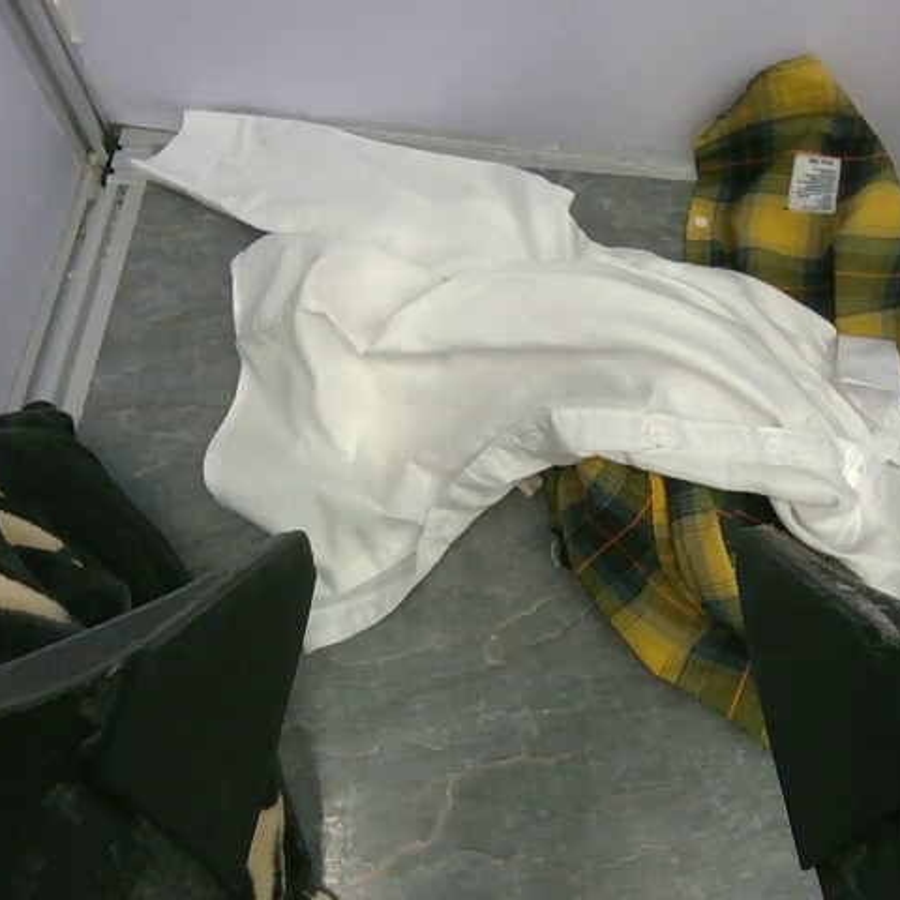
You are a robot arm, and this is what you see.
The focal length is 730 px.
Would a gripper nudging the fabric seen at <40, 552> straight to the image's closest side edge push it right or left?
Left.

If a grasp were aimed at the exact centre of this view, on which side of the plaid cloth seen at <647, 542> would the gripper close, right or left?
Left.

